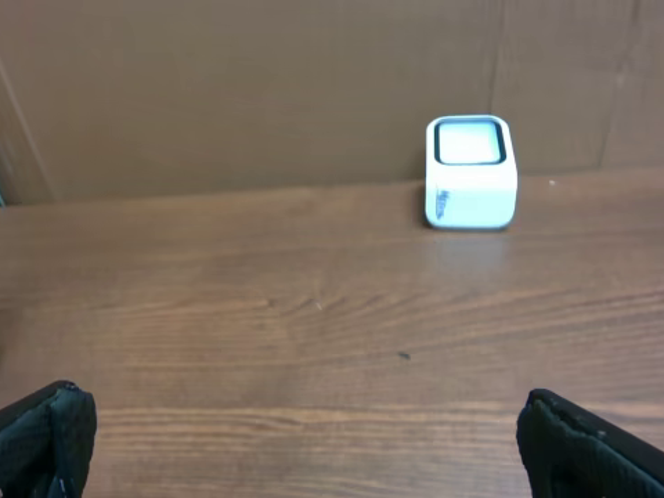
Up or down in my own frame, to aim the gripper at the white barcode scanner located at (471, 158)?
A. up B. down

B.

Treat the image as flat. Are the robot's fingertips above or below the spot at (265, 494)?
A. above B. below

A.

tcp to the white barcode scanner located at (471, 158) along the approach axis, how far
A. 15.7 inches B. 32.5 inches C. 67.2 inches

A.

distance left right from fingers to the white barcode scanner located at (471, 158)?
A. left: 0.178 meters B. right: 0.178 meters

B.

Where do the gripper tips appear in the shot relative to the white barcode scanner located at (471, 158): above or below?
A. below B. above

A.

